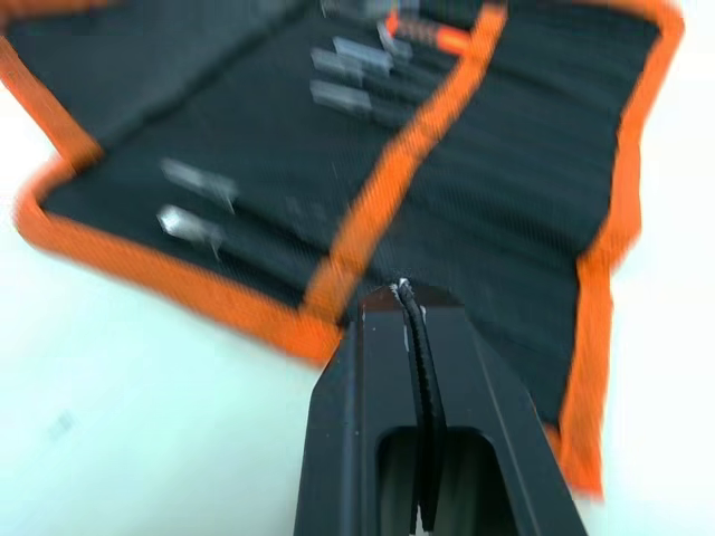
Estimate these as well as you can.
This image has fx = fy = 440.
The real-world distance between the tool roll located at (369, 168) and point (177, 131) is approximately 6.5 cm.
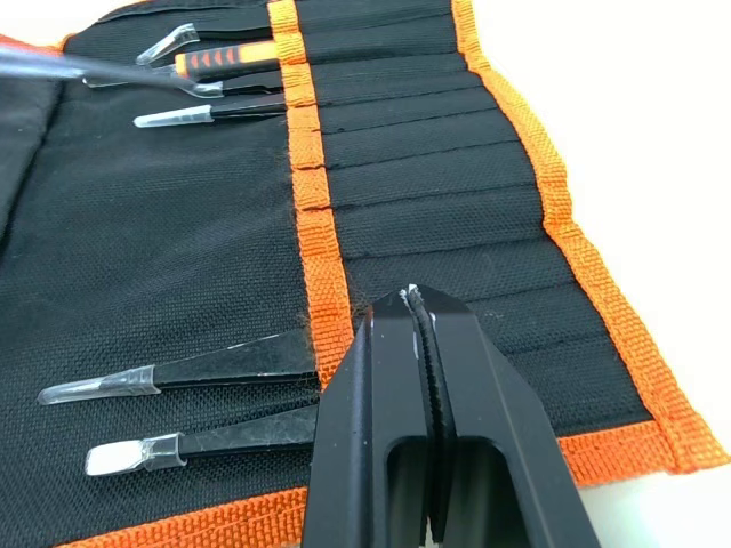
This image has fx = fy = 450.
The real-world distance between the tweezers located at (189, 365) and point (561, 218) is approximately 10.0 cm.
